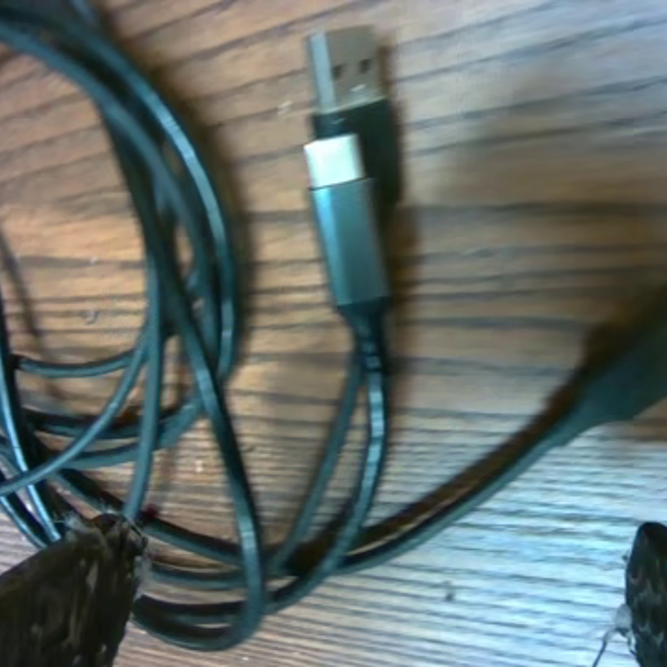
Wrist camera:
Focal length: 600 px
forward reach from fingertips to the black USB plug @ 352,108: 41 mm
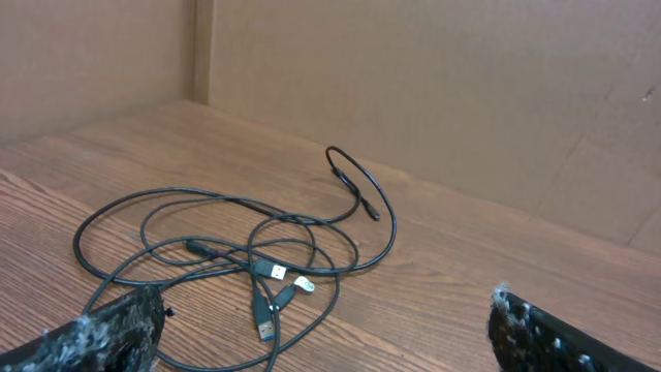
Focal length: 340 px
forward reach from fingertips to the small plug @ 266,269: 191 mm
